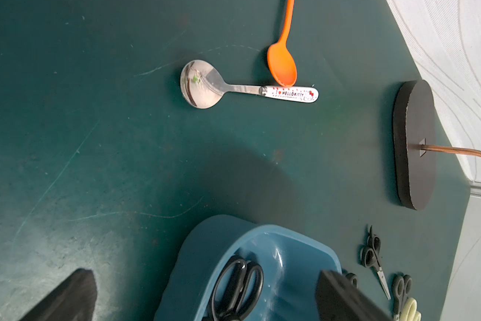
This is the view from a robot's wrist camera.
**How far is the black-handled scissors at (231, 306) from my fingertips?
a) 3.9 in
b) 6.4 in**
b)

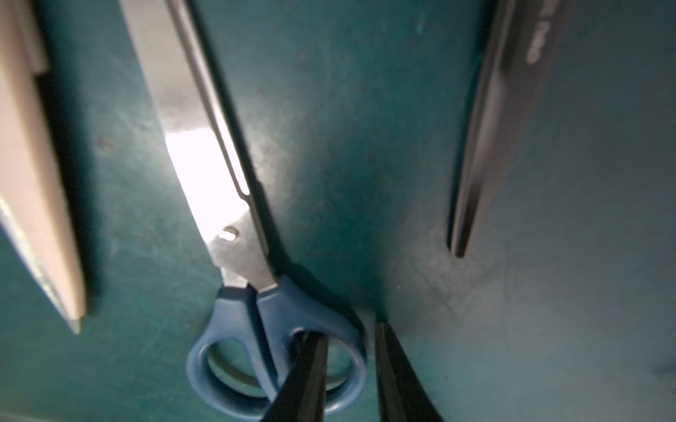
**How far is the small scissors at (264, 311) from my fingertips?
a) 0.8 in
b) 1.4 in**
b)

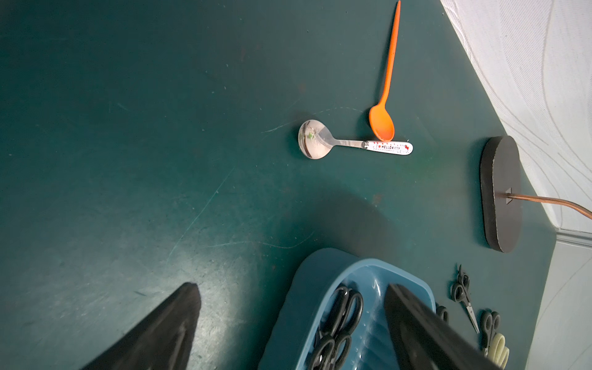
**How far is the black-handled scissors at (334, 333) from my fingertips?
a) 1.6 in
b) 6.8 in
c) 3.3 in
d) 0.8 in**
b)

